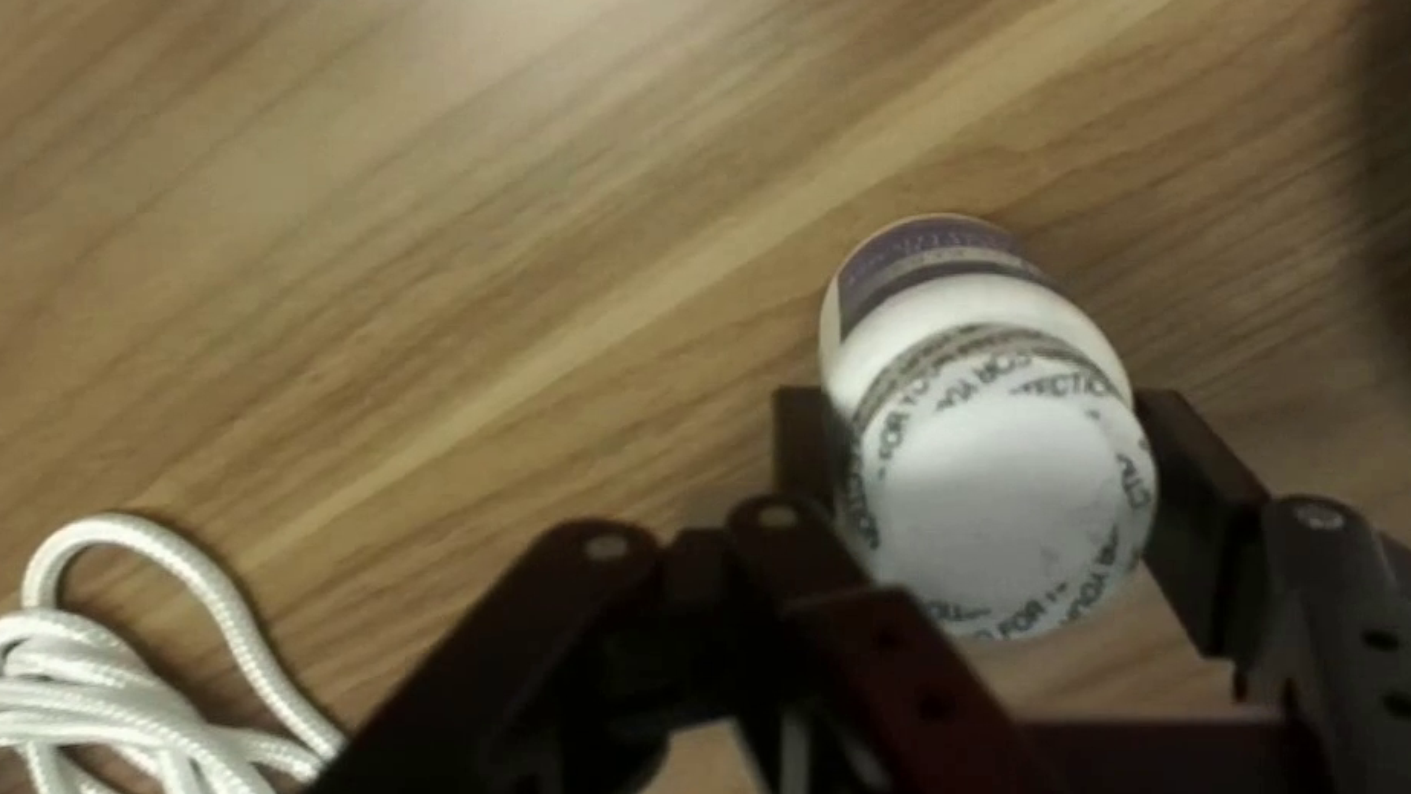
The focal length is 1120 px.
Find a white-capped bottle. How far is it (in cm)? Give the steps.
Pixel: (999, 494)
Edges: (851, 439), (1131, 409)
Apparent size = sqrt((1131 - 851)^2 + (439 - 409)^2) = 282 px
Real size: about 3.5 cm
Distance = focal length * real size / apparent size = 1120 * 3.5 / 282 = 13.9 cm
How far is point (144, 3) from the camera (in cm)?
21.6
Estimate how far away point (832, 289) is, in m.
0.211
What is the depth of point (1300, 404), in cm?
22.4
